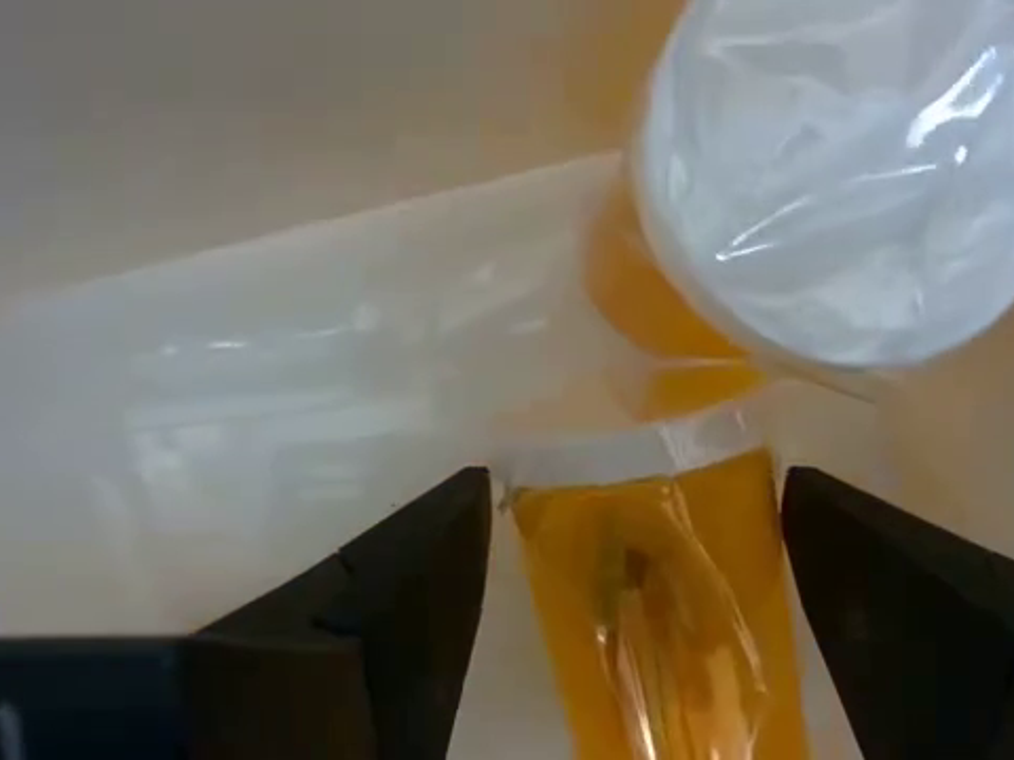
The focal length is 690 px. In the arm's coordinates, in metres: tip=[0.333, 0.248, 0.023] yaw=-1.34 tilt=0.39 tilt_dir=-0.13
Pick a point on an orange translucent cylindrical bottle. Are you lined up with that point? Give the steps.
Orange translucent cylindrical bottle: at (666, 581)
Going straight down, the gripper lands at: (633, 505)
Error right in the image ≈ 0.004 m
Error up in the image ≈ -0.010 m
Image right, in the arm's axes = (cos(yaw), sin(yaw)) = (cos(-1.34), sin(-1.34)) = (0.229, -0.973)
Image up, in the arm's axes = (-sin(yaw), cos(yaw)) = (0.973, 0.229)
Move = error right × image right + error up × image up = 0.004 × (0.229, -0.973) + (-0.010) × (0.973, 0.229) = (-0.009, -0.006) m
New position = tip + move = (0.333, 0.248) + (-0.009, -0.006) = (0.324, 0.242) m
Distance to move = √((-0.009)² + (-0.006)²) = 0.011 m
Lined up (within 0.02 m)? 0.011 < 0.02, so yes
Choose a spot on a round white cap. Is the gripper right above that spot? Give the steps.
Round white cap: at (854, 174)
Going straight down, the gripper lands at: (633, 505)
Error right in the image ≈ 0.017 m
Error up in the image ≈ 0.043 m
Image right, in the arm's axes = (cos(yaw), sin(yaw)) = (cos(-1.34), sin(-1.34)) = (0.229, -0.973)
Image up, in the arm's axes = (-sin(yaw), cos(yaw)) = (0.973, 0.229)
Move = error right × image right + error up × image up = 0.017 × (0.229, -0.973) + 0.043 × (0.973, 0.229) = (0.046, -0.007) m
New position = tip + move = (0.333, 0.248) + (0.046, -0.007) = (0.379, 0.241) m
Distance to move = √(0.046² + (-0.007)²) = 0.047 m
Lined up (within 0.02 m)? 0.047 ≥ 0.02, so no
